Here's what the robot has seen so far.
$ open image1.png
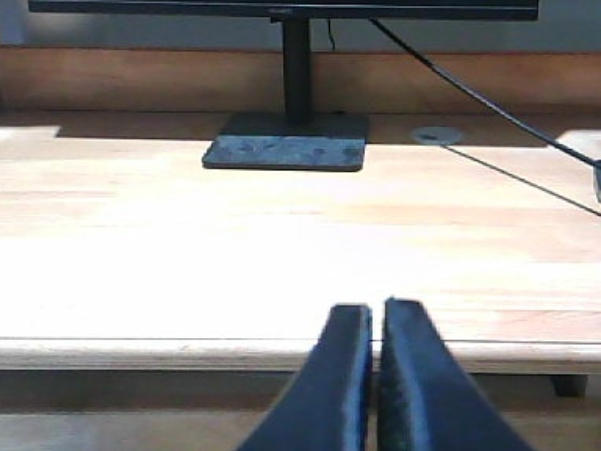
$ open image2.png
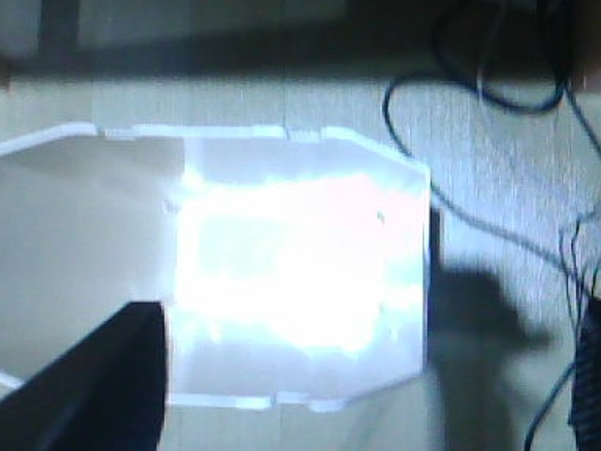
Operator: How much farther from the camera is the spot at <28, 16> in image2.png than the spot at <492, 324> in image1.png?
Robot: 500 mm
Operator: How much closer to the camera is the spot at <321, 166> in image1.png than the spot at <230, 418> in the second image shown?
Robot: 164 mm
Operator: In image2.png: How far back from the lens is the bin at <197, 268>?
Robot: 874 mm
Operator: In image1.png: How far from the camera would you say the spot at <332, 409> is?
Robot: 87 mm
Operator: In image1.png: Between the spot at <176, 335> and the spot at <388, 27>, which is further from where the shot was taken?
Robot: the spot at <388, 27>
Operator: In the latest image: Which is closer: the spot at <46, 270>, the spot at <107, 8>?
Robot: the spot at <46, 270>
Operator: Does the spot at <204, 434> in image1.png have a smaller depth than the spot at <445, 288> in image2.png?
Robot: yes
